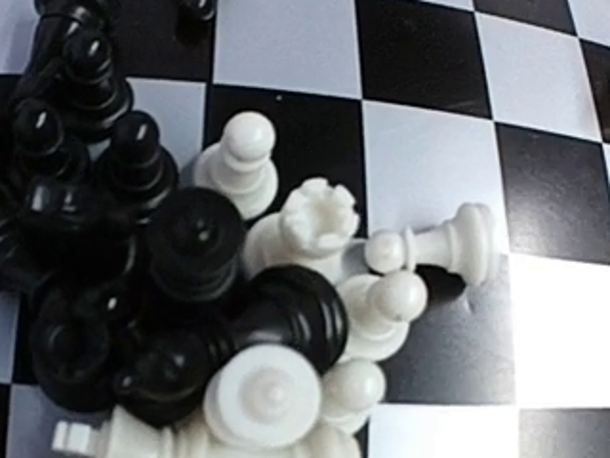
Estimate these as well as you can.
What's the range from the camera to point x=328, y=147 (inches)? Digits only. 5.2
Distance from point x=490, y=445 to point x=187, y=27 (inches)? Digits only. 4.2
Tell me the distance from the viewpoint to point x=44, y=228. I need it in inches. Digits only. 3.5
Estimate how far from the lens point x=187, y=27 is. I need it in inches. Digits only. 5.3
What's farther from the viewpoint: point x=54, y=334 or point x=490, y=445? point x=490, y=445
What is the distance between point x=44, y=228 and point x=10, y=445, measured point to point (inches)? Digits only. 1.6
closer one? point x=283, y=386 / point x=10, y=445 point x=283, y=386
